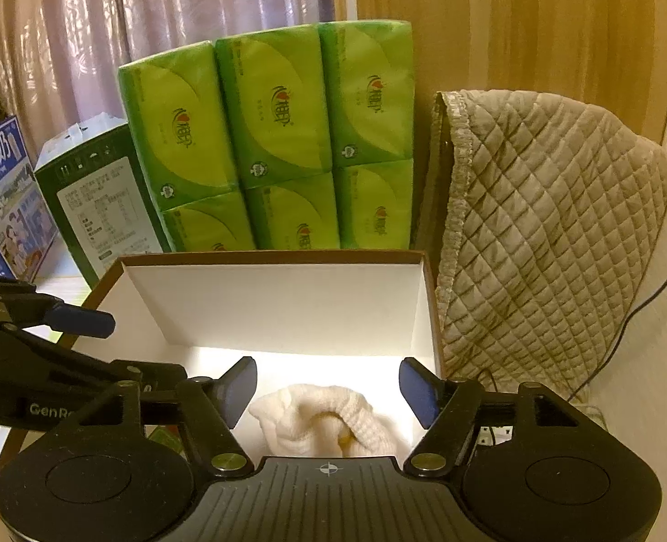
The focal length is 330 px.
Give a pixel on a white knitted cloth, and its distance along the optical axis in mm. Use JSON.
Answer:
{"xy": [329, 418], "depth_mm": 195}

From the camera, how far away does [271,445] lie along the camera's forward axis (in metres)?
0.212

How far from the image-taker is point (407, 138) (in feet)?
0.983

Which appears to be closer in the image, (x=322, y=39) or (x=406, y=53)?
(x=322, y=39)

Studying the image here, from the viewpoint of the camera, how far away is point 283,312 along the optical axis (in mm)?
269

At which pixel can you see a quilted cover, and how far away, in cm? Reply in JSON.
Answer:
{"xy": [543, 221], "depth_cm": 37.2}

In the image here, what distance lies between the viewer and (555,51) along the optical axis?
29.3 cm

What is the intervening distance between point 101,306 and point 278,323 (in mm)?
150

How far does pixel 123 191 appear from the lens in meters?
0.333

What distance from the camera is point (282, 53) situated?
0.737ft

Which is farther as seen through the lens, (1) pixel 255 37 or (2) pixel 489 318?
(2) pixel 489 318

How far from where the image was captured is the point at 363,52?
239 millimetres

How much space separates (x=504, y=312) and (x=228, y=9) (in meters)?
1.267

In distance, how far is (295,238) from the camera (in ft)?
1.087

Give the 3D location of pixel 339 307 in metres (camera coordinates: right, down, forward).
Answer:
(0.004, 0.028, 0.259)

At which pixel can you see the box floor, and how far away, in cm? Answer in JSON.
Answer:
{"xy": [299, 369], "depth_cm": 29.3}

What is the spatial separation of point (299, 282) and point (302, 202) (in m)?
0.096

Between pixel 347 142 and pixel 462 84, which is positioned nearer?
pixel 347 142

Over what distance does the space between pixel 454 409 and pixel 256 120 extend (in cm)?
25.3

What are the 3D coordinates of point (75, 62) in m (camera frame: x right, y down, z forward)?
(-1.112, -0.925, 0.947)
